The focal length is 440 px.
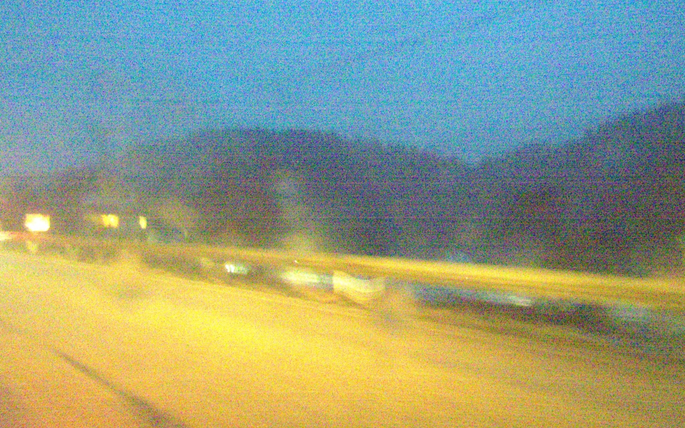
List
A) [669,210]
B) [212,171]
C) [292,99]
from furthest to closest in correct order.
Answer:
[212,171] > [669,210] > [292,99]

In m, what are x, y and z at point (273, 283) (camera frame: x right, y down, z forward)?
(-4.69, 4.58, 29.54)

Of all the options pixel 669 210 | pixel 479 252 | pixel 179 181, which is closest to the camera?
pixel 179 181

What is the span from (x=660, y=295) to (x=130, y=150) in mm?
5431

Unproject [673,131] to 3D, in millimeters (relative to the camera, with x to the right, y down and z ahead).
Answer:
(13684, -3335, 18888)

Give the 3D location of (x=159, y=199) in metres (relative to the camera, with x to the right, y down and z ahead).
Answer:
(-1.45, -0.11, 3.37)

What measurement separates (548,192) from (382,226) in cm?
3263

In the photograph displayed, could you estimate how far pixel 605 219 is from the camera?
66.0 feet

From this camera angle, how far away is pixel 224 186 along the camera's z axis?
118 ft

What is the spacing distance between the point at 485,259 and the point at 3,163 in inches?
733

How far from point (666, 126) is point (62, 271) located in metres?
22.3

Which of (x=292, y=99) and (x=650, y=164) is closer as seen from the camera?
(x=292, y=99)

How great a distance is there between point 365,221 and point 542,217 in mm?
32856

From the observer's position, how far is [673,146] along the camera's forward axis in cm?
1905

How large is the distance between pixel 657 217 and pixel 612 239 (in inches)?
94.4

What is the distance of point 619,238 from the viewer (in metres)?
20.4

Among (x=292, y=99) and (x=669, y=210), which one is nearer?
(x=292, y=99)

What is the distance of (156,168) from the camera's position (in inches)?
128

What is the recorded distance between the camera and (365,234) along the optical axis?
51613mm

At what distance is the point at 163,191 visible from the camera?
3503mm

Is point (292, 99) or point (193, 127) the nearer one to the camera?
point (292, 99)

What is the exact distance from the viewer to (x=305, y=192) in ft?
6.84

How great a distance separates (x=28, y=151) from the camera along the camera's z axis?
55.0 feet
